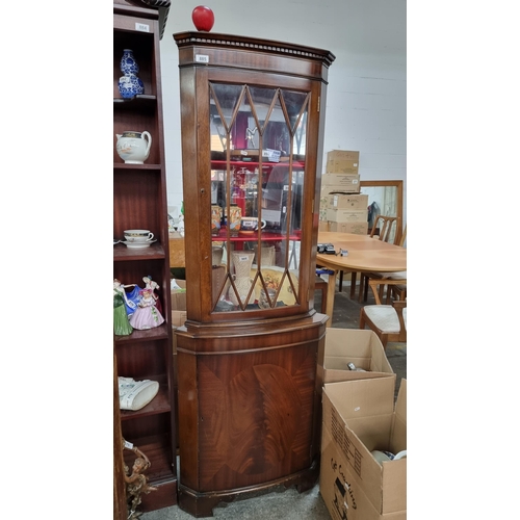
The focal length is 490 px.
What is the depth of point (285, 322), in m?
2.113
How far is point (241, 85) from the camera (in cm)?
188.9
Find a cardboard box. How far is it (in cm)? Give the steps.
Position in the image: (354, 354)
Edges: (318, 354), (387, 358)
Apparent size = sqrt((387 - 318)^2 + (358 - 354)^2) = 69 px
Actual size: about 36.1 cm
Depth = focal length * actual size / apparent size = 490 * 36.1 / 69 = 256.4 cm
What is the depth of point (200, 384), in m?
2.031
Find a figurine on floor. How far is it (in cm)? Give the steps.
Position in the image: (136, 482)
Edges: (133, 519), (138, 448)
Apparent size = sqrt((138 - 133)^2 + (519 - 448)^2) = 71 px
Actual size: about 27.0 cm
Depth = focal length * actual size / apparent size = 490 * 27.0 / 71 = 186.3 cm
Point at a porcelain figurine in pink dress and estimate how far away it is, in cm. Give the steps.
Position in the image: (146, 312)
Edges: (144, 330), (149, 289)
Apparent size = sqrt((149 - 144)^2 + (330 - 289)^2) = 41 px
Actual size: about 17.7 cm
Depth = focal length * actual size / apparent size = 490 * 17.7 / 41 = 211.5 cm
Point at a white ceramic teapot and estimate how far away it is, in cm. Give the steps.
Position in the image: (133, 147)
Edges: (115, 146), (149, 147)
Apparent size = sqrt((149 - 115)^2 + (147 - 146)^2) = 34 px
Actual size: about 13.5 cm
Depth = focal length * actual size / apparent size = 490 * 13.5 / 34 = 194.6 cm
